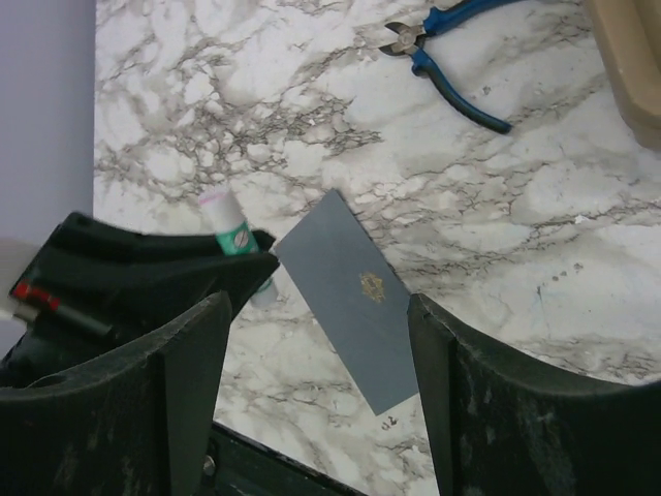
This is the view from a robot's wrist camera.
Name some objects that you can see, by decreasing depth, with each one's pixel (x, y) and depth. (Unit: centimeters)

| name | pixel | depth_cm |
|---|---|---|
| dark gray notebook | [348, 285] | 43.2 |
| blue wire cutters | [410, 41] | 36.7 |

